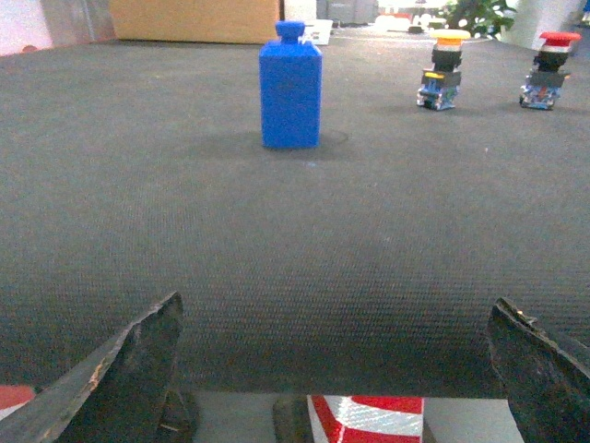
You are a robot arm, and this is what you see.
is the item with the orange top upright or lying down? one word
upright
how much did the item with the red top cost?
Can't tell its price from a photo.
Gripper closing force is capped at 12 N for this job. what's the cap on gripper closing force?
The closing force is capped at 12 N.
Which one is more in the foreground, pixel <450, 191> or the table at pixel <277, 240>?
table at pixel <277, 240>
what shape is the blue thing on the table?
tall rectangular box with a small knob on top
